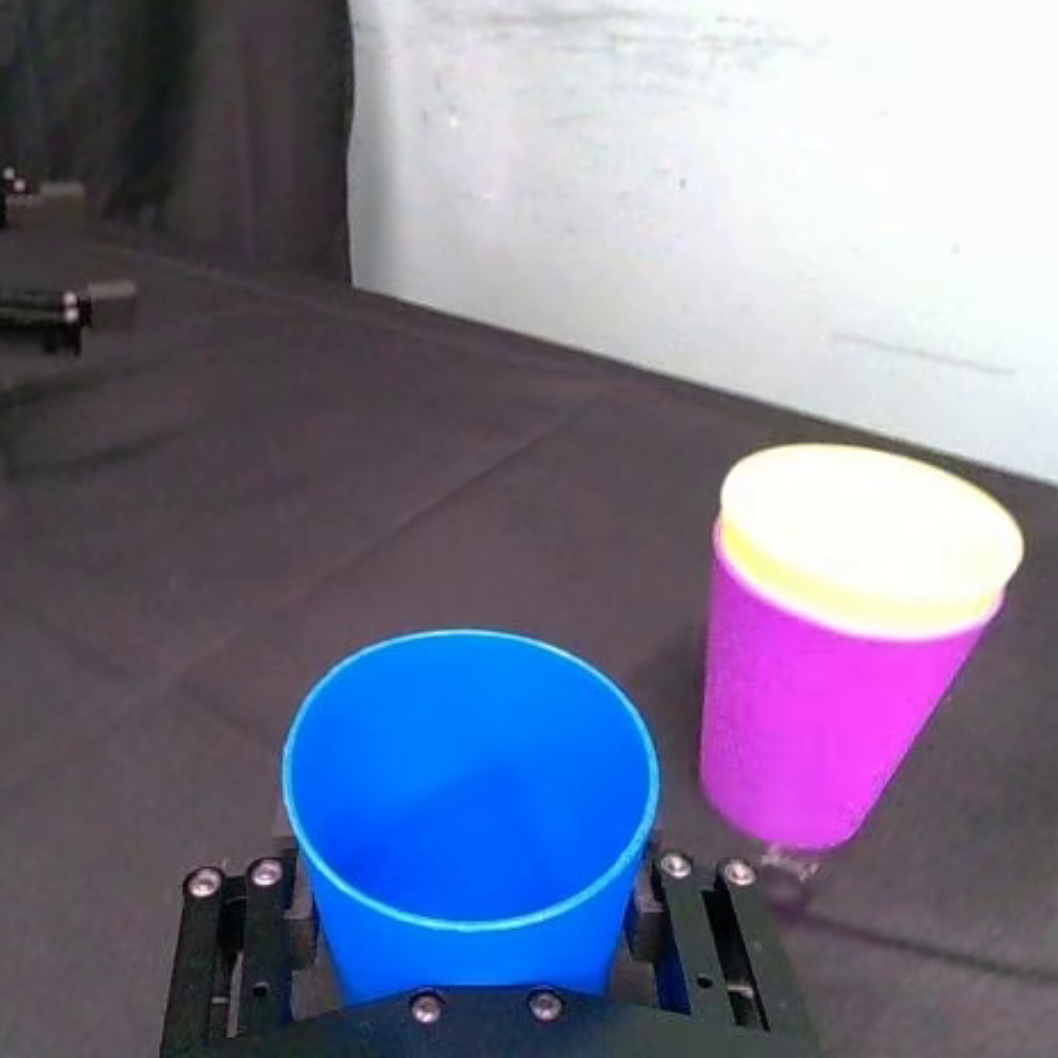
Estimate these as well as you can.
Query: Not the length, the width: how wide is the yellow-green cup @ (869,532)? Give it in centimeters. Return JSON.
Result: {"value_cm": 5.9}
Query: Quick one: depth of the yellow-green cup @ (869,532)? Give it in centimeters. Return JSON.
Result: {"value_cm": 20.0}
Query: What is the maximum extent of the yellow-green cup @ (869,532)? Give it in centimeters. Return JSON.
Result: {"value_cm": 10.4}
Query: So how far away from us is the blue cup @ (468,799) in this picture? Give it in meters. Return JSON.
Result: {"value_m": 0.182}
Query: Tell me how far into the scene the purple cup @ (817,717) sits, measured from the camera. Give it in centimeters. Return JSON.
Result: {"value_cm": 20.5}
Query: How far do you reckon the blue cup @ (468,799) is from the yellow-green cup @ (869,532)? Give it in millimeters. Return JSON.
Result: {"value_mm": 108}
